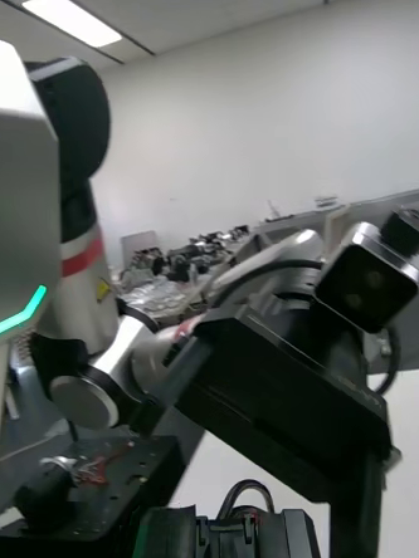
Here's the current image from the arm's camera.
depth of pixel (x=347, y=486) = 23 cm
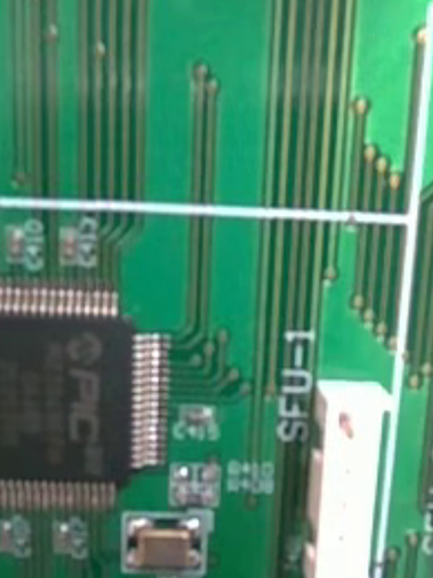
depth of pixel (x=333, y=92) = 5 cm
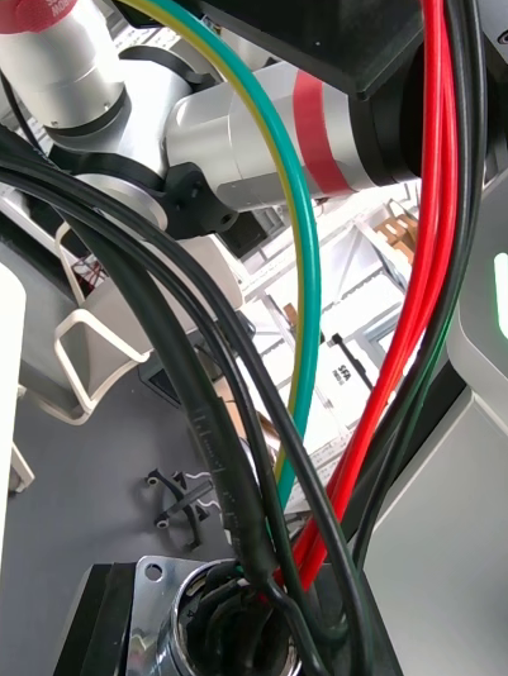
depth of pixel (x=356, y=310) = 282 cm
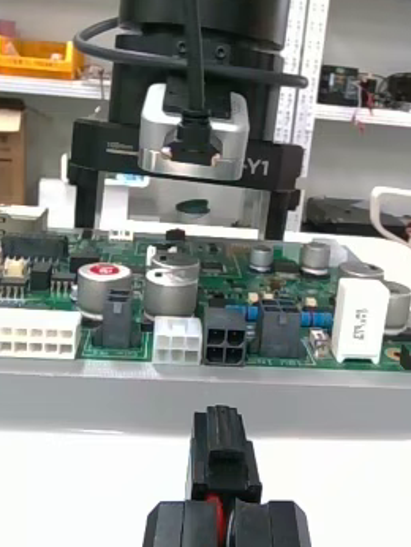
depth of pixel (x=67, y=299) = 23 cm
